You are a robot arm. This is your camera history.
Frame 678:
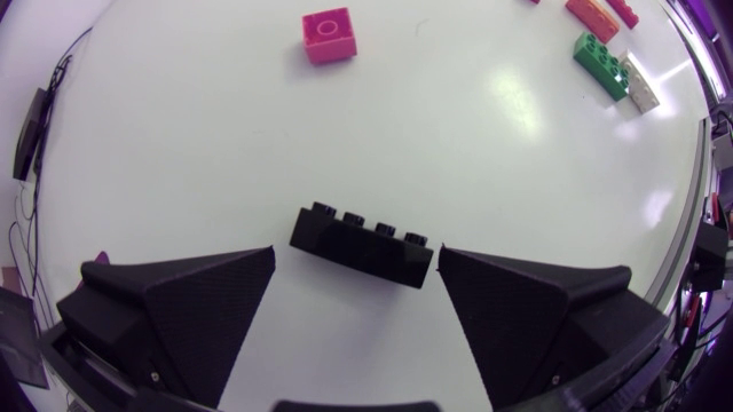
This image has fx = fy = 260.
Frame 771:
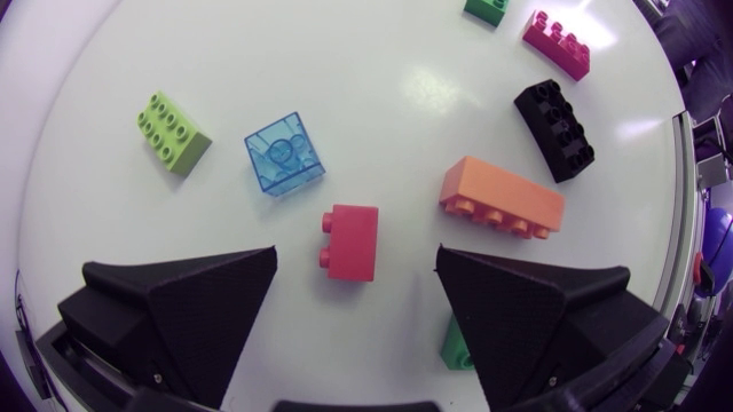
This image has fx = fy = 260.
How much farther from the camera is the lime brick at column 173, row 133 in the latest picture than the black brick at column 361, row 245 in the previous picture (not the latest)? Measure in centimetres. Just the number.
2.2

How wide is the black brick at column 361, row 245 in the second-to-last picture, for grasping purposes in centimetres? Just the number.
1.9

